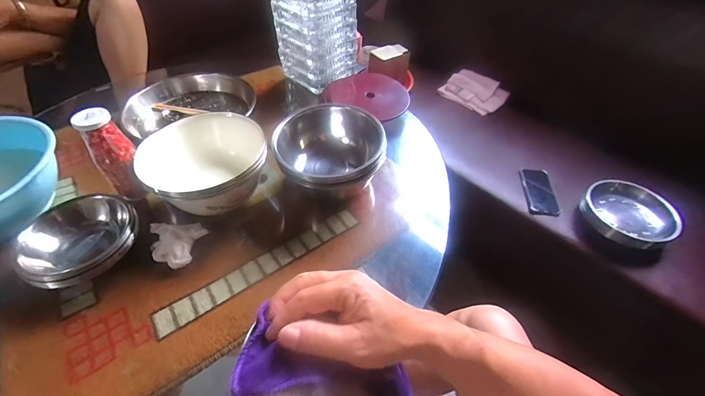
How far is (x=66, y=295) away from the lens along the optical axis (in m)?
0.474

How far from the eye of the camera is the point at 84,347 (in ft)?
1.417

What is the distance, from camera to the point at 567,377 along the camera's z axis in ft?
1.107

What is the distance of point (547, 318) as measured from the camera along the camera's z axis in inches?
36.03

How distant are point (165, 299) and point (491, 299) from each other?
0.925m

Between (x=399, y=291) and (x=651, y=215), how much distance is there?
0.683 meters

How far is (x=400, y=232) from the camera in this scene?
1.826 ft

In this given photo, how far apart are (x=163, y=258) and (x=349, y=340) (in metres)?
0.371

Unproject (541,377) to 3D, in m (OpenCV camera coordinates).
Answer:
(0.187, 0.177, 0.323)

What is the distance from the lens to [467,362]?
30.2 cm

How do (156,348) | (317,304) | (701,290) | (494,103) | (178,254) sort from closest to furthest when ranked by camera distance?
(317,304), (156,348), (178,254), (701,290), (494,103)

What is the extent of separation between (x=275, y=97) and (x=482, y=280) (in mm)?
816

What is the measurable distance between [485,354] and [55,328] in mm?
551

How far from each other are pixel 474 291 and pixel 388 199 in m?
0.639

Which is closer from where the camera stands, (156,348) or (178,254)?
(156,348)

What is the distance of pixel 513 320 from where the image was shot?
60.5 cm

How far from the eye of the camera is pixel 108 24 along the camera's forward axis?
0.920 metres

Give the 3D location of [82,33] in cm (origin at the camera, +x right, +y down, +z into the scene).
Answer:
(-78.9, -48.1, 95.6)

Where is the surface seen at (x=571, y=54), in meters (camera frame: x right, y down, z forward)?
(0.511, -0.336, 0.764)

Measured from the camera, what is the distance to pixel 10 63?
0.907 meters

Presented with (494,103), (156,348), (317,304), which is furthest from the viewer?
(494,103)

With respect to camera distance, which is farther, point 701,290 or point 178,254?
point 701,290
